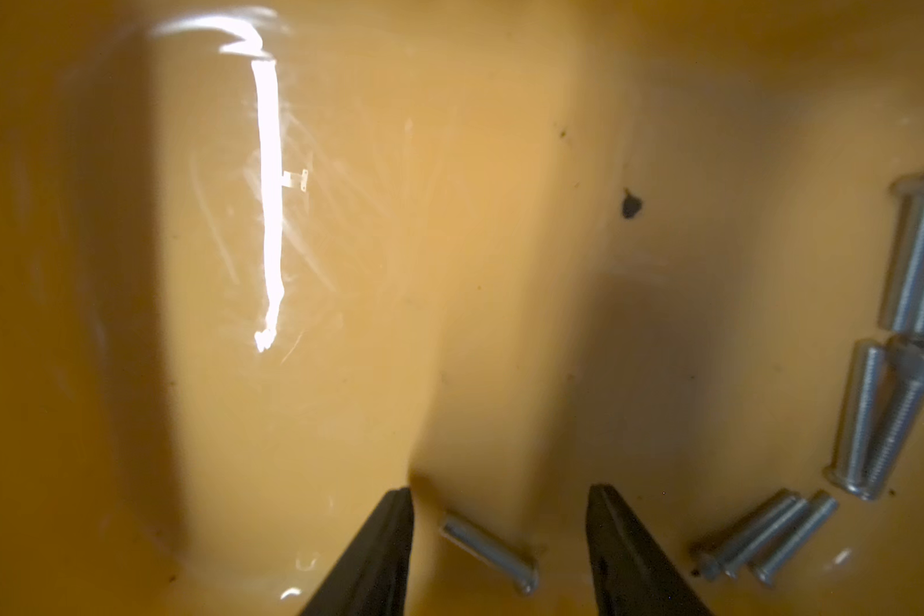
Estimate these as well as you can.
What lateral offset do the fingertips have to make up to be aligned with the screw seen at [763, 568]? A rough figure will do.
Should be 8 cm right.
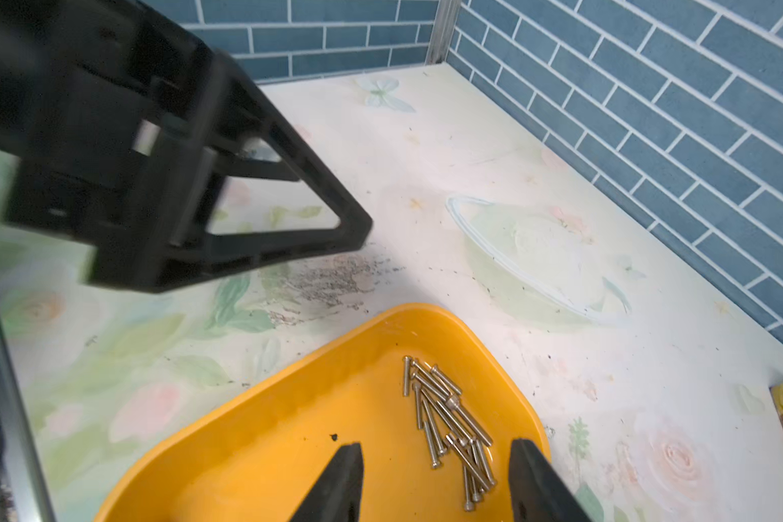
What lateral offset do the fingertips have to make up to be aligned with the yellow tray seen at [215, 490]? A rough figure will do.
Should be 14 cm left.
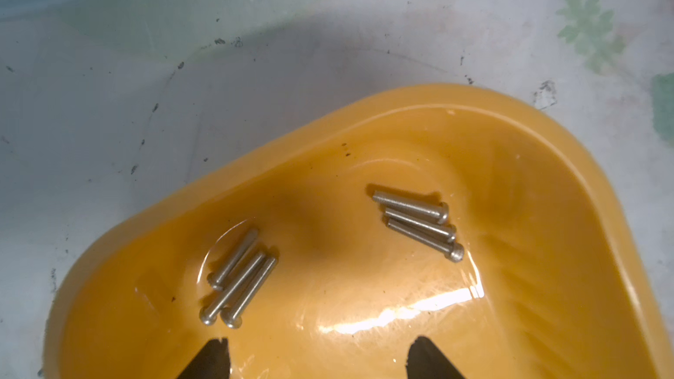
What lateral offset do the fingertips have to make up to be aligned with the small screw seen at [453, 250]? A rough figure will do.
Should be 6 cm right.
